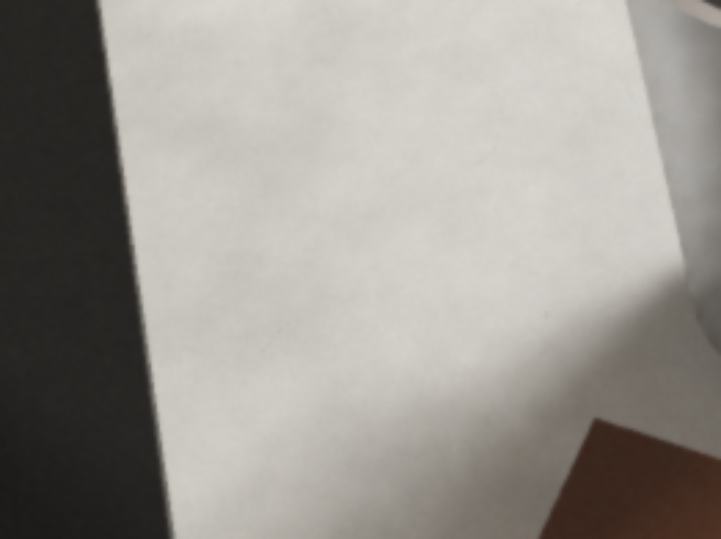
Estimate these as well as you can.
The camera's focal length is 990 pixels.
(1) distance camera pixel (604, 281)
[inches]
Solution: 9.4
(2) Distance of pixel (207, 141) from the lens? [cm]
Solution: 31.3
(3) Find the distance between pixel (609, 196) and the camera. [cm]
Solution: 25.4
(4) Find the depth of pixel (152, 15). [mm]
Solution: 361
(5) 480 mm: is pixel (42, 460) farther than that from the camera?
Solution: yes
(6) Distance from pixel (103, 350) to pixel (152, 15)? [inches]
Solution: 31.9
